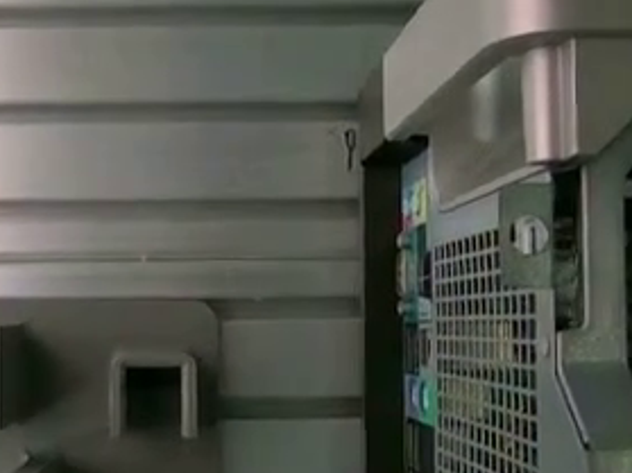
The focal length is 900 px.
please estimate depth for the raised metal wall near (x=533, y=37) 21.0cm.
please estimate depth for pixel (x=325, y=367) 36.3cm.
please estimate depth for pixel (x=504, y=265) 21.5cm.
